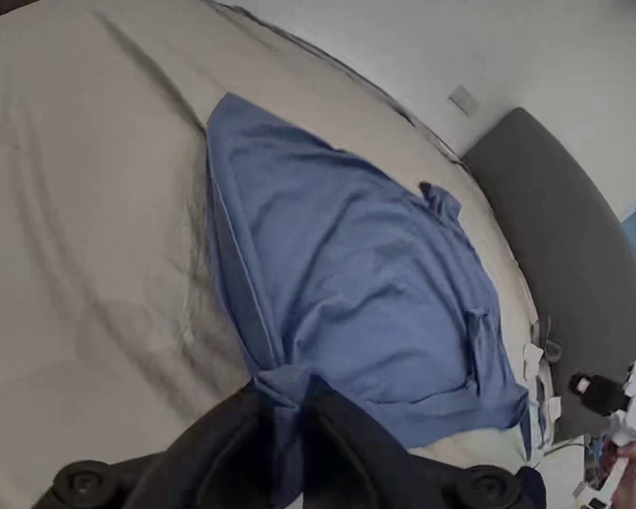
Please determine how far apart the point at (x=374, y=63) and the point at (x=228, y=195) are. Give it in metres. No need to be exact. 1.21
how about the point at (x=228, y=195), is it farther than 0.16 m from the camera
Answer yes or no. yes
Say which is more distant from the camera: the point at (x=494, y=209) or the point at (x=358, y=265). point at (x=494, y=209)
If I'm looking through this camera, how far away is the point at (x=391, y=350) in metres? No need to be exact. 0.28
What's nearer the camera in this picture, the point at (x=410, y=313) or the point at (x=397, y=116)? point at (x=410, y=313)
